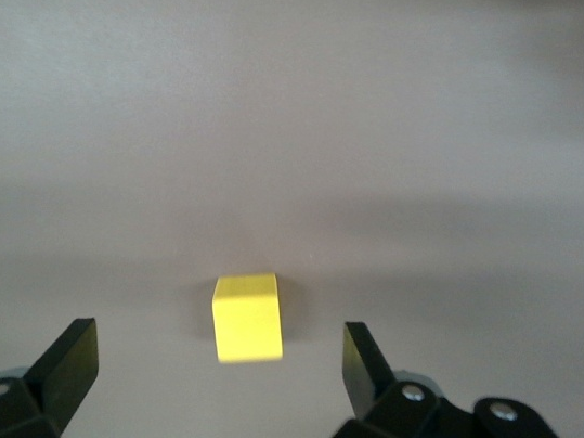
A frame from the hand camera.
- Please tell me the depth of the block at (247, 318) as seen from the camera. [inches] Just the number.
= 12.0
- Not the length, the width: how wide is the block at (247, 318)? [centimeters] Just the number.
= 4.9
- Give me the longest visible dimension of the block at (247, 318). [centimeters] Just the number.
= 7.1
